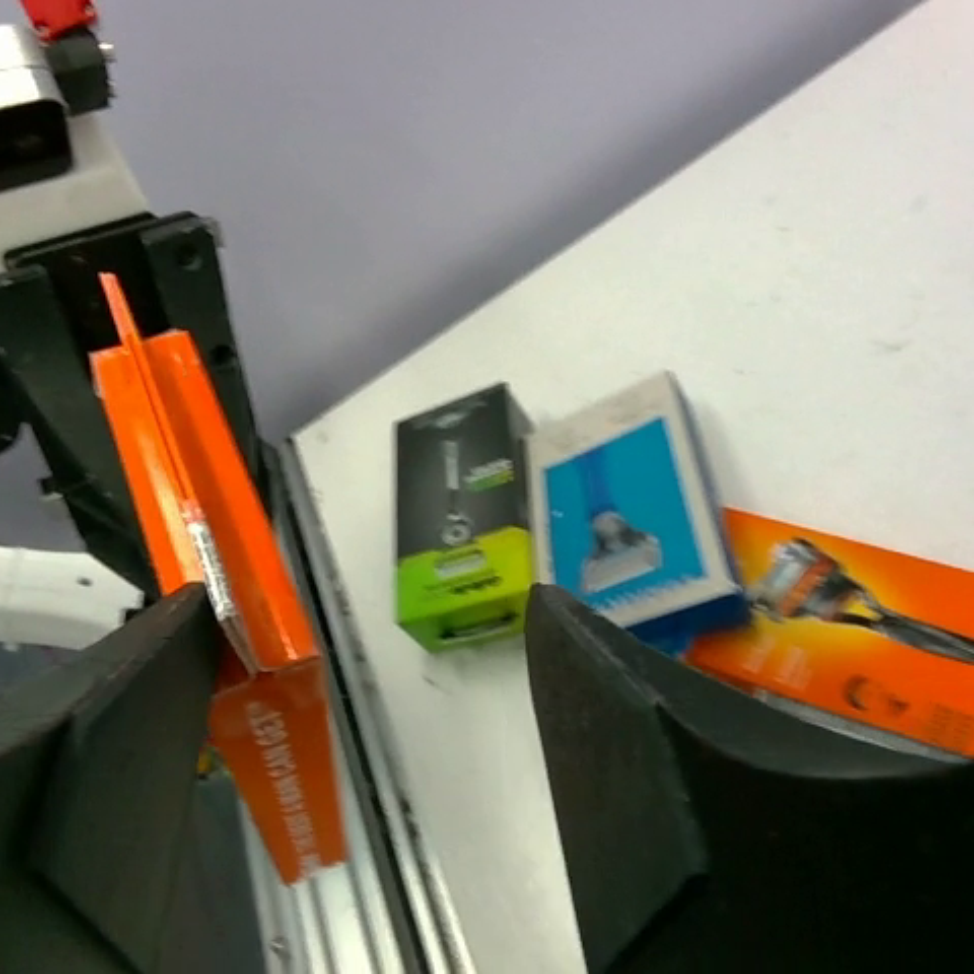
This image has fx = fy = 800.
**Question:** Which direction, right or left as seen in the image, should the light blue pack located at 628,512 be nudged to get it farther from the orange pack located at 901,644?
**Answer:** Left

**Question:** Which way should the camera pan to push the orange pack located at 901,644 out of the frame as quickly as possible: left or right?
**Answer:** Left

